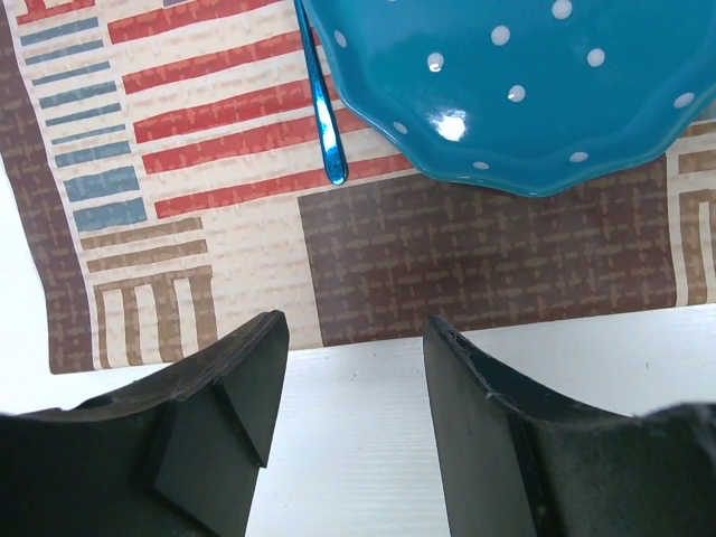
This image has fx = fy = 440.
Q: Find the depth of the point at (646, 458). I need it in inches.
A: 1.5 in.
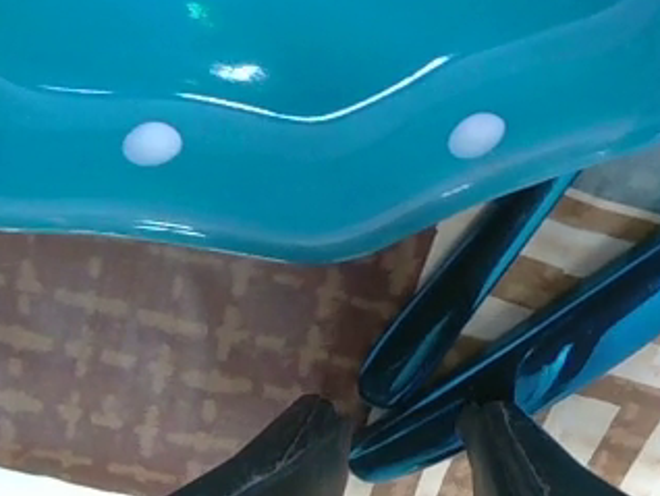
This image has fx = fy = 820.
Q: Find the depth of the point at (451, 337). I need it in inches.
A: 5.6 in.
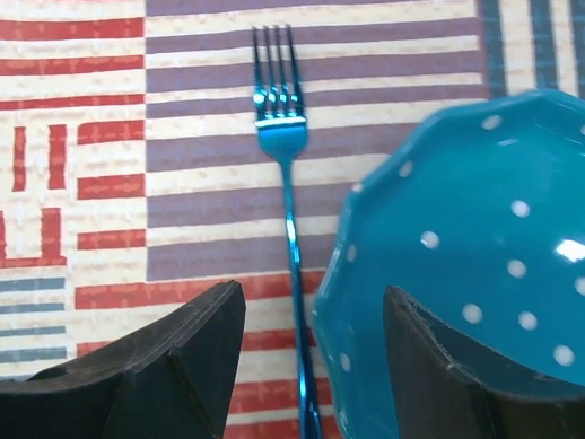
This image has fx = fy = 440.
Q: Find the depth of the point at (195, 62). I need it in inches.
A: 8.7 in.
